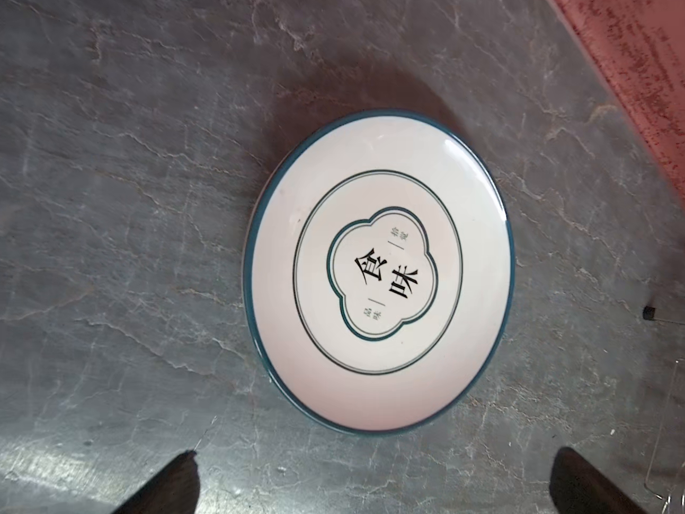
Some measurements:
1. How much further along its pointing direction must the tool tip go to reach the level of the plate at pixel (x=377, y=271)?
165 mm.
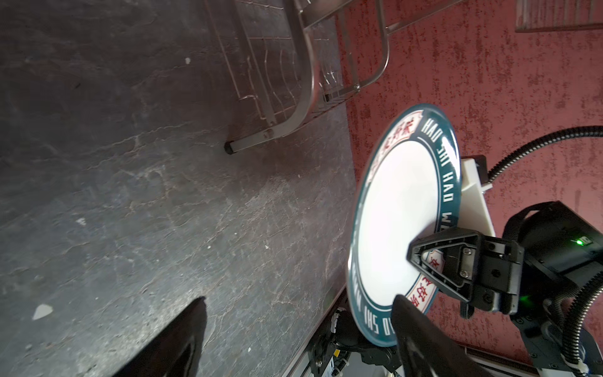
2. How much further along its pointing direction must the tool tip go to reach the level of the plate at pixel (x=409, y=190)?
102 mm.
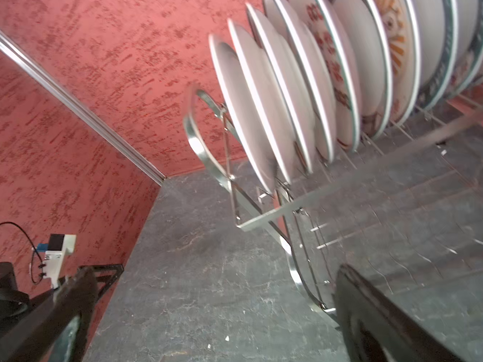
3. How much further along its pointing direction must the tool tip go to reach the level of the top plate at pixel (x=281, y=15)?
163 mm.
